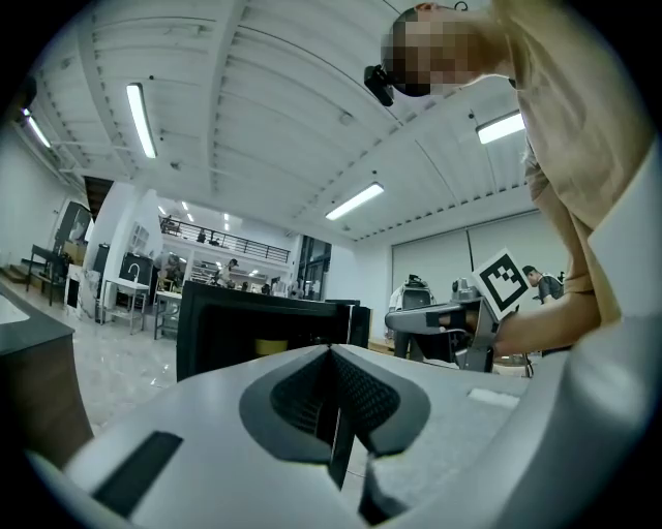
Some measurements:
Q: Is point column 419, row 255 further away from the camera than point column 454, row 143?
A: Yep.
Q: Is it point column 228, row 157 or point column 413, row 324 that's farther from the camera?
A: point column 228, row 157
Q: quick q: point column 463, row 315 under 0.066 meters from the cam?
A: Nope.
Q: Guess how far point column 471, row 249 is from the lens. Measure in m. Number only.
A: 2.51
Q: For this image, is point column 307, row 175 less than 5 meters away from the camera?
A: Yep.
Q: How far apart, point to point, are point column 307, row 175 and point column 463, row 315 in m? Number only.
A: 2.99
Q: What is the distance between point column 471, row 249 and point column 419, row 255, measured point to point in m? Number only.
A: 1.17
